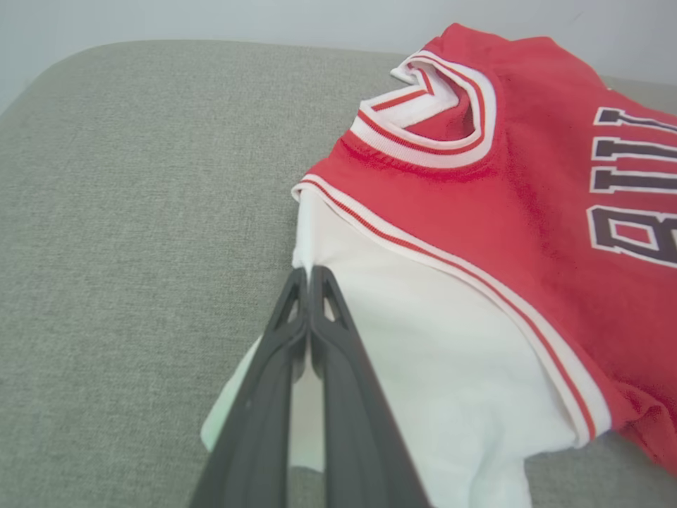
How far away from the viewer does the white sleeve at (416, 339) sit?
14.3 centimetres.
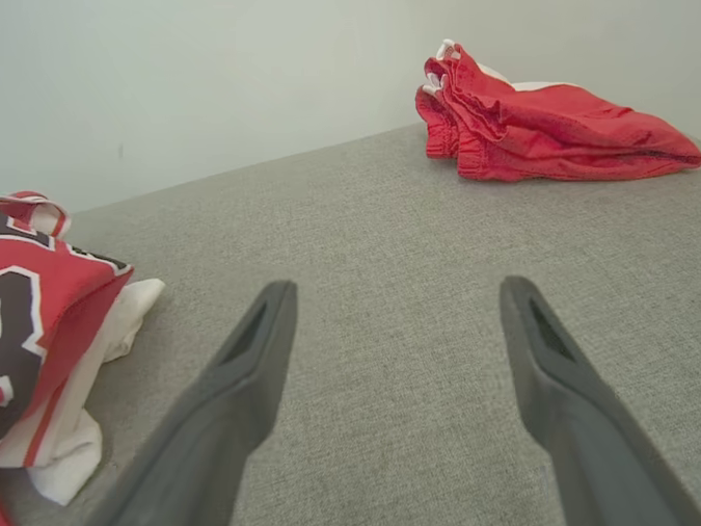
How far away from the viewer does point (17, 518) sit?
20.0 centimetres.
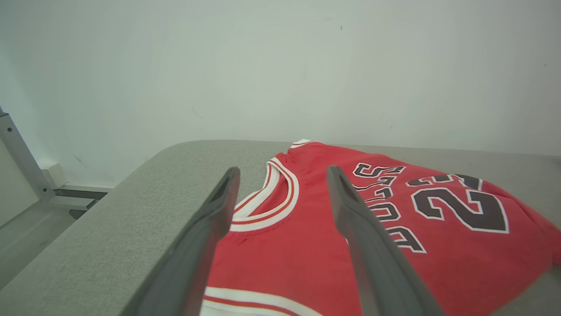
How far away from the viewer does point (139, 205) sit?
29.8 centimetres.
